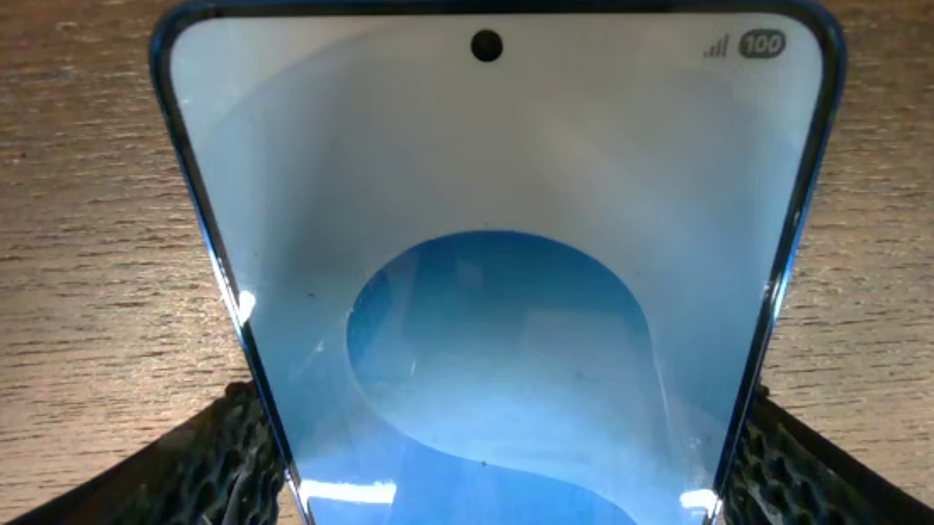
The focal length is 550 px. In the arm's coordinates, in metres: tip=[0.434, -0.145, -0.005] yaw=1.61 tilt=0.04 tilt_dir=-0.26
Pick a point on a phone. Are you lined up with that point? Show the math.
Phone: at (501, 169)
Where the gripper would land: (510, 415)
Offset right in the image ~ -0.001 m
Offset up in the image ~ 0.050 m
Image right, in the arm's axes = (cos(yaw), sin(yaw)) = (cos(1.61), sin(1.61)) = (-0.039, 0.999)
Image up, in the arm's axes = (-sin(yaw), cos(yaw)) = (-0.999, -0.039)
Move = offset right * image right + offset up * image up = -0.001 * (-0.039, 0.999) + 0.050 * (-0.999, -0.039) = (-0.050, -0.003) m
Target = tip + move = (0.434, -0.145) + (-0.050, -0.003) = (0.384, -0.148) m
Length of the move = sqrt((-0.050)**2 + (-0.003)**2) = 0.050 m
Lined up (within 0.02 m)? 0.050 >= 0.02, so no
